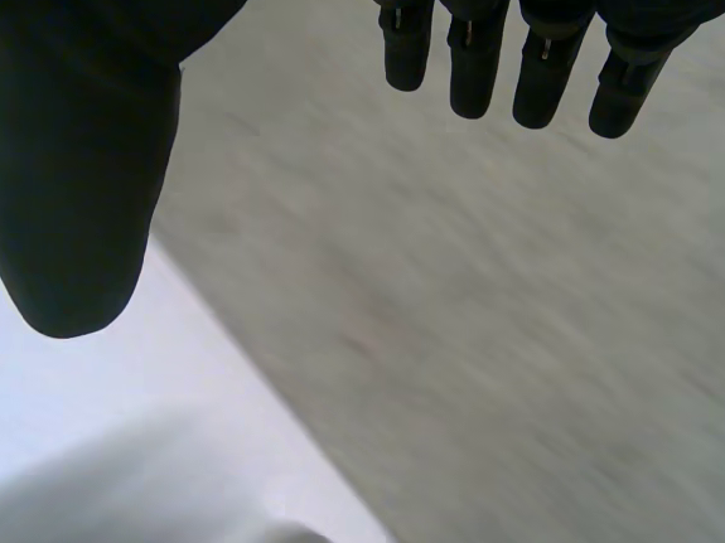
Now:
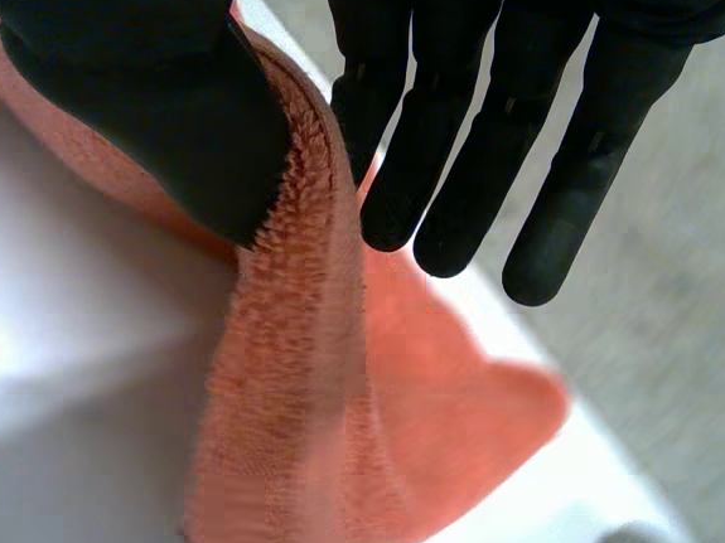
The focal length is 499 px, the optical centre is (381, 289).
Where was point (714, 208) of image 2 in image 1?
[406, 232]
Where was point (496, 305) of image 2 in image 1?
[210, 325]
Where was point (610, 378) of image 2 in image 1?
[327, 397]
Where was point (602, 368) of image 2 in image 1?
[319, 388]
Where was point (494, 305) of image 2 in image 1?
[208, 325]
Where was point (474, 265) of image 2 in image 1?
[194, 285]
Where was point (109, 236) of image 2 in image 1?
out of view
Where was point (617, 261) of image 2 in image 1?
[328, 281]
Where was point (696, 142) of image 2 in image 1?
[389, 174]
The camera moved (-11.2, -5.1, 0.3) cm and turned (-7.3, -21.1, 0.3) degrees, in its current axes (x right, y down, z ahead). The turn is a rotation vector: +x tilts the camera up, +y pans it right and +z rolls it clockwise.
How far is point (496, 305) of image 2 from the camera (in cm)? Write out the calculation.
In image 1: (210, 325)
Lens distortion: small
Without the rotation = (210, 325) rotated by (7.3, 21.1, -0.3) degrees = (400, 261)
Shift in x = 400 − 496 = -96 px
Pixels from centre = 400 − 381 = 19 px
Depth = (focal length × move right − pixels from centre × move ahead) / shift = (499 × (-11.2) − 19 × 0.3) / (-96) = (-5588.8 − 5.7) / (-96) = -5594.5 / (-96) = 58.3 cm
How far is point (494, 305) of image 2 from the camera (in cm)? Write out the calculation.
In image 1: (208, 325)
Lens distortion: small
Without the rotation = (208, 325) rotated by (7.3, 21.1, -0.3) degrees = (399, 261)
Shift in x = 399 − 494 = -95 px
Pixels from centre = 399 − 381 = 18 px
Depth = (focal length × move right − pixels from centre × move ahead) / shift = (499 × (-11.2) − 18 × 0.3) / (-95) = (-5588.8 − 5.4) / (-95) = -5594.2 / (-95) = 58.9 cm
